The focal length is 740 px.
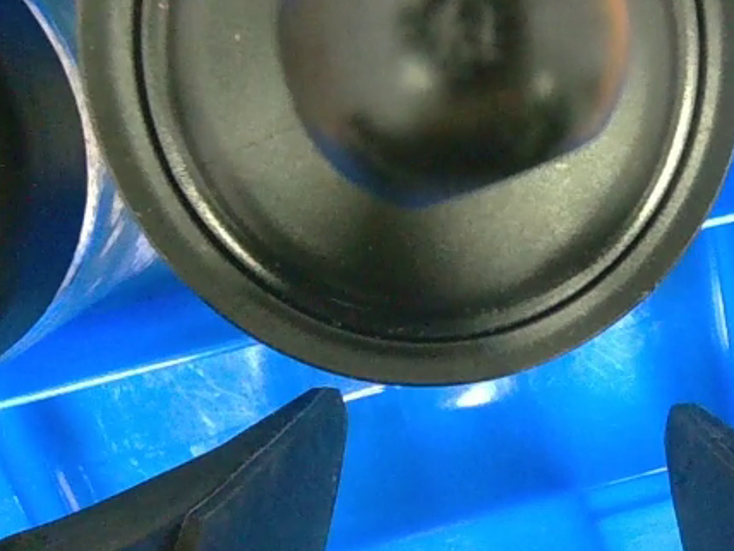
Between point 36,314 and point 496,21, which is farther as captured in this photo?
point 36,314

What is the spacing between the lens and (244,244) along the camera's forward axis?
7.2 centimetres

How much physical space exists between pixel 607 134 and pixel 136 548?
0.196 feet

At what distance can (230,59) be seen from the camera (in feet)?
0.220

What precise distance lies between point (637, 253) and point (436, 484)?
5.63 inches

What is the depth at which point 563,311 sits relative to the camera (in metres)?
0.072

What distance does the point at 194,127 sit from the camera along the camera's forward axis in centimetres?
6.9

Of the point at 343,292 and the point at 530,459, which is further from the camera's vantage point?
the point at 530,459

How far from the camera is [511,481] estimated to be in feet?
0.651

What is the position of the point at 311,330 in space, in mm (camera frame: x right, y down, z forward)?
(-5, 5, 73)

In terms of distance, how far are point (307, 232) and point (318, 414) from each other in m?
0.070

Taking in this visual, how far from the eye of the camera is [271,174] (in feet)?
0.227

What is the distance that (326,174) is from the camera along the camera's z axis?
6.9 cm

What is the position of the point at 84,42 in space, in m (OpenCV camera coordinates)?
(-0.023, -0.019, 0.069)

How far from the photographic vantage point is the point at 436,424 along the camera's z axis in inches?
7.72

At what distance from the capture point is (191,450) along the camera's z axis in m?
0.202

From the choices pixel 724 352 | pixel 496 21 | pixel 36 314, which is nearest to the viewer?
pixel 496 21

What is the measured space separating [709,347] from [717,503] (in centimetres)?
9.2

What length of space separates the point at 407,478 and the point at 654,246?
0.471 feet

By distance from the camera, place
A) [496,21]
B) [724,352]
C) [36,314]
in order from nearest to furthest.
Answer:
[496,21] → [36,314] → [724,352]

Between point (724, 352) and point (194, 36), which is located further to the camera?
point (724, 352)

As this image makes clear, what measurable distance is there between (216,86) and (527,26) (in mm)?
27

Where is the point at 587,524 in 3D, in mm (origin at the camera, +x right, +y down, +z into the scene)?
(62, 70, 199)
